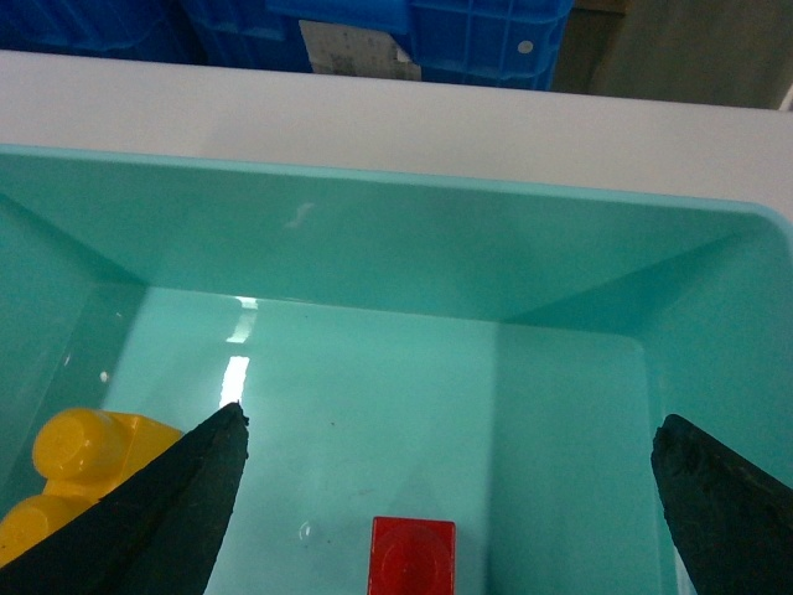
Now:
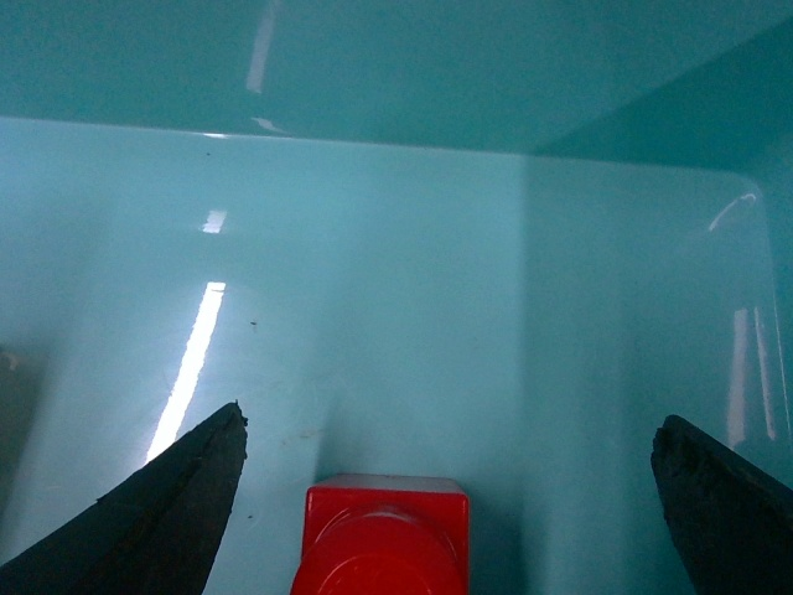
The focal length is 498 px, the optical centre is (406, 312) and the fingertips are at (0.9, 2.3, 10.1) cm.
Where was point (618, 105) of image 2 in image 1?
[556, 298]
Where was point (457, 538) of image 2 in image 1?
[450, 544]
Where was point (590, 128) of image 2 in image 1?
[539, 309]
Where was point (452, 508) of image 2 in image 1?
[447, 529]
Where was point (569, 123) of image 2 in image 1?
[525, 306]
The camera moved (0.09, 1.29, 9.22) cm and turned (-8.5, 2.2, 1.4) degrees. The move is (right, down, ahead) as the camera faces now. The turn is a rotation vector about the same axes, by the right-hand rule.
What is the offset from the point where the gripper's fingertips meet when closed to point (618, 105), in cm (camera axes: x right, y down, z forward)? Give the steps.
Same point in image 1: (556, 298)
Lens distortion: small
Without the rotation = (556, 298) rotated by (8.5, -2.2, -1.4) degrees = (536, 220)
Shift in y = 220 − 105 = 115 px
Pixels from centre = 220 − 312 = -92 px
Depth = (focal length × move down − pixels from centre × move ahead) / shift = (498 × 1.29 − (-92) × 9.22) / 115 = (642.42 − (-848.24)) / 115 = 1490.66 / 115 = 13.0 cm
Right of the camera = (x − centre x) × depth / focal length = (618 − 406) × 13.0 / 498 = 5.5 cm
Down from the camera = (y − centre y) × depth / focal length = (105 − 312) × 13.0 / 498 = -5.4 cm
Offset = (right, down, depth) − fingertips = (5.5, -5.4, 13.0) − (0.9, 2.3, 10.1) = (4.6, -7.7, 2.9) cm
Between the fingers? no
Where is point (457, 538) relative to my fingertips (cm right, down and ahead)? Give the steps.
Same point in image 1: (450, 544)
Lens distortion: small
Without the rotation = (450, 544) rotated by (8.5, -2.2, -1.4) degrees = (433, 458)
Shift in y = 458 − 538 = -80 px
Pixels from centre = 458 − 312 = 146 px
Depth = (focal length × move down − pixels from centre × move ahead) / shift = (498 × 1.29 − 146 × 9.22) / (-80) = (642.42 − 1346.12) / (-80) = -703.7 / (-80) = 8.8 cm
Right of the camera = (x − centre x) × depth / focal length = (457 − 406) × 8.8 / 498 = 0.9 cm
Down from the camera = (y − centre y) × depth / focal length = (538 − 312) × 8.8 / 498 = 4.0 cm
Offset = (right, down, depth) − fingertips = (0.9, 4.0, 8.8) − (0.9, 2.3, 10.1) = (0.0, 1.7, -1.3) cm
Between the fingers? yes
